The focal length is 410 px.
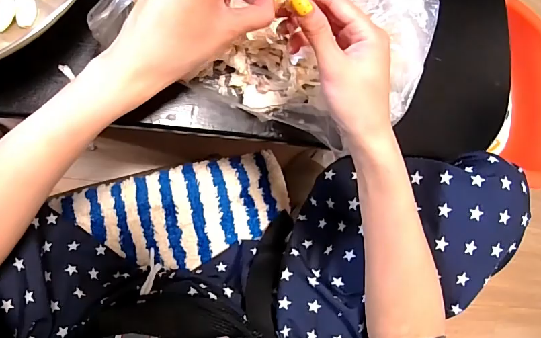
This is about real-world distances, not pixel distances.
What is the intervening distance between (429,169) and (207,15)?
25.8 cm

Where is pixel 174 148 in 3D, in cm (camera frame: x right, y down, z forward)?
(-18.4, -4.2, 78.9)

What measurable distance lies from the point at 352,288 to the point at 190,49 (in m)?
0.273

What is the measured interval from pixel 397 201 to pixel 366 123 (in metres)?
0.065

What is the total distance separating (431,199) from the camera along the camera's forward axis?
1.229ft

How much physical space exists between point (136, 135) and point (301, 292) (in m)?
0.485

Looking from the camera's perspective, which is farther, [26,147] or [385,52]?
[385,52]

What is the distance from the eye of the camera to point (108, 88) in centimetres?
23.0

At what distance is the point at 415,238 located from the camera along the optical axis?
1.042 ft

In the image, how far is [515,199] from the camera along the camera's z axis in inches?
13.83

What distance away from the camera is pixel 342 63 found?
278 millimetres

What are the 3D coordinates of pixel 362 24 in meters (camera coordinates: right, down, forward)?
(0.067, -0.102, 0.275)

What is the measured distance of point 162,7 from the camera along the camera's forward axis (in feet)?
0.734

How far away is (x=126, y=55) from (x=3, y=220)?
0.130 m

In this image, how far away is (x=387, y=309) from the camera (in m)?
0.333

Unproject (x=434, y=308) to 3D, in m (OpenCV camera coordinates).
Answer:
(0.149, 0.113, 0.329)

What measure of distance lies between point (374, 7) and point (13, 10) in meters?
0.306

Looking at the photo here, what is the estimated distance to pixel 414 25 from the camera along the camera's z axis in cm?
33.3

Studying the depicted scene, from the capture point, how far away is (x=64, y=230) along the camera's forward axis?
366mm
